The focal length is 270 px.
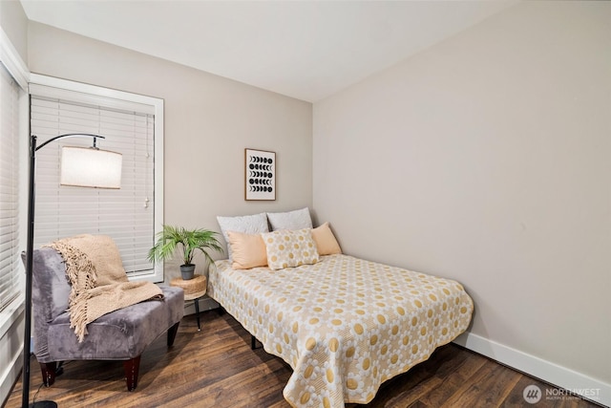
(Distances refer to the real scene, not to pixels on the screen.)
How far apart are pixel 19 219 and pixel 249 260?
5.81 feet

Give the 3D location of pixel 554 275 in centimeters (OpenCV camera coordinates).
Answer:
(164, 47, 175)

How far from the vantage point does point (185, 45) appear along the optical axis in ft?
7.90

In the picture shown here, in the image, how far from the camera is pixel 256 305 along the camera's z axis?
192 centimetres

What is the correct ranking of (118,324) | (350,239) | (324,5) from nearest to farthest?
(118,324) → (324,5) → (350,239)

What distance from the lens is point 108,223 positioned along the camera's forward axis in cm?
243

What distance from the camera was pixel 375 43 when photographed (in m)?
2.36

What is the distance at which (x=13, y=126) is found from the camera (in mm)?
1956

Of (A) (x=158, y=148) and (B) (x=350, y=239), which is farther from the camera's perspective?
(B) (x=350, y=239)

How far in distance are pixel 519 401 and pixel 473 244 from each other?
1.03 meters

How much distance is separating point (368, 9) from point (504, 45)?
105 centimetres

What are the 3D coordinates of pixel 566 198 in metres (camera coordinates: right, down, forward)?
(1.67, -0.04, 1.70)

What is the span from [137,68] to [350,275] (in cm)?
277

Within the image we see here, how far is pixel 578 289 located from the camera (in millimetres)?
1670

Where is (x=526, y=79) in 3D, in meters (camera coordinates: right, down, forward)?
(1.55, -0.87, 1.86)

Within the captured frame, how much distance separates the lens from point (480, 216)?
2098 mm

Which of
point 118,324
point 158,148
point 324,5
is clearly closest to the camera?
point 118,324

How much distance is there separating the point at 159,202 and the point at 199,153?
65cm

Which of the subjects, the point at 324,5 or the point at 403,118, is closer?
the point at 324,5

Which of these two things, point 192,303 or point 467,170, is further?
point 192,303

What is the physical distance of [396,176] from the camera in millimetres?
2709

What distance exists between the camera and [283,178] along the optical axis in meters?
3.50

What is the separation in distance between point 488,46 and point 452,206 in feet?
4.16
